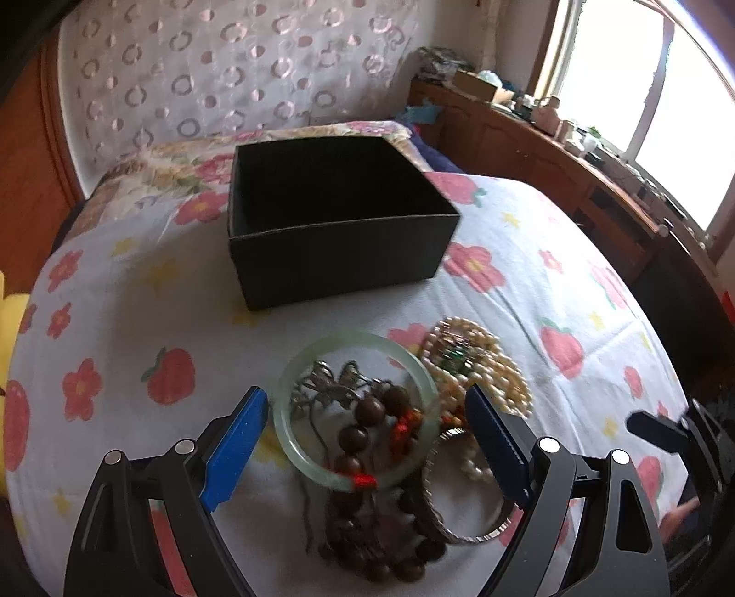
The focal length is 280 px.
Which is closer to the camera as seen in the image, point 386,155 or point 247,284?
point 247,284

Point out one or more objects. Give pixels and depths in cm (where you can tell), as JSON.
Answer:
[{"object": "empty black box", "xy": [336, 221]}, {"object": "silvery hair ornament", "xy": [331, 391], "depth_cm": 12.7}, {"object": "pale green jade bangle", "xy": [356, 409]}, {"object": "engraved silver bangle", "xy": [464, 515]}, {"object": "flowered bedspread", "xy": [138, 285], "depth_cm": 15.8}]

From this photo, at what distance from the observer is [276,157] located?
193 mm

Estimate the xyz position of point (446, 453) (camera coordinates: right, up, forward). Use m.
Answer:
(0.040, -0.071, 0.126)

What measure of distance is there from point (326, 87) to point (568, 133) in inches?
59.98

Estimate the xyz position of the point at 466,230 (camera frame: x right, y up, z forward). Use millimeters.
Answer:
(93, 76, 244)

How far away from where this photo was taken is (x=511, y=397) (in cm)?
12.9

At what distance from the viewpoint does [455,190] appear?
0.955 feet

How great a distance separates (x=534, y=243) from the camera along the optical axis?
257mm

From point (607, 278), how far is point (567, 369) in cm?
19.5

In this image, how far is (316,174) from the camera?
21.5 cm

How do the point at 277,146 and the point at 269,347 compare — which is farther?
the point at 277,146

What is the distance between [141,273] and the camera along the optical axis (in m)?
0.165

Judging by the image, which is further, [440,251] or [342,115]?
[342,115]

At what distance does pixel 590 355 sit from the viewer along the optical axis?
0.179m

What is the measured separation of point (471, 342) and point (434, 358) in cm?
2.6

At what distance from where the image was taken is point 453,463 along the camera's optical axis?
123 millimetres

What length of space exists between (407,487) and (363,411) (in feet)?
0.132
